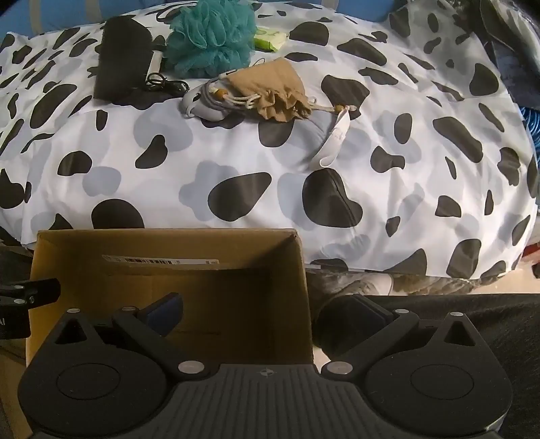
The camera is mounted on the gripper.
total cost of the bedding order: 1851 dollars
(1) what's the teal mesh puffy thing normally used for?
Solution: scrubbing the body while washing
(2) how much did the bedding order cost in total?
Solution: the bedding order cost 1851 dollars.
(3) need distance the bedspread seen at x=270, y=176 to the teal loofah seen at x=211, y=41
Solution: 0.178 m.
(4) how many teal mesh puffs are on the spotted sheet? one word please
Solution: one
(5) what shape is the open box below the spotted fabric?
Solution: rectangular
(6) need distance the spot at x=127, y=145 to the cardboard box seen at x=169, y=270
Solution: 0.147 m.
